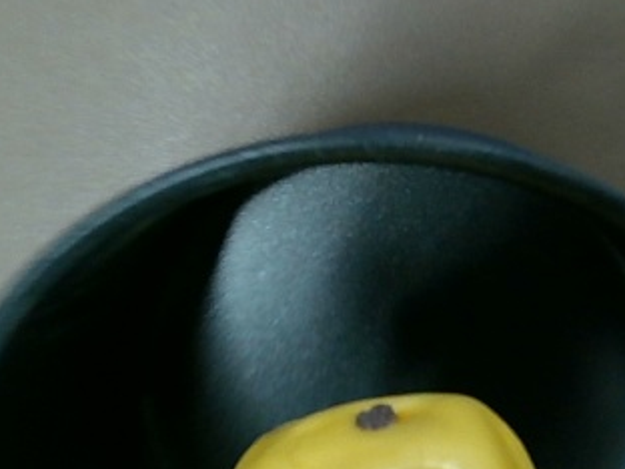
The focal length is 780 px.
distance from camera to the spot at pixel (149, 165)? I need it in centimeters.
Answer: around 21.8cm
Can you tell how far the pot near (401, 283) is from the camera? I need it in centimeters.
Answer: around 19.9cm
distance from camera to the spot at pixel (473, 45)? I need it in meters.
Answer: around 0.197m
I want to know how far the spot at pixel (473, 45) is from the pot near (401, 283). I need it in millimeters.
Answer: around 63mm
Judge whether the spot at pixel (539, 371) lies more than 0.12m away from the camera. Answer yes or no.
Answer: yes
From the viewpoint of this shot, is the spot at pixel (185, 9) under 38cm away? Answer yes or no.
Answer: yes
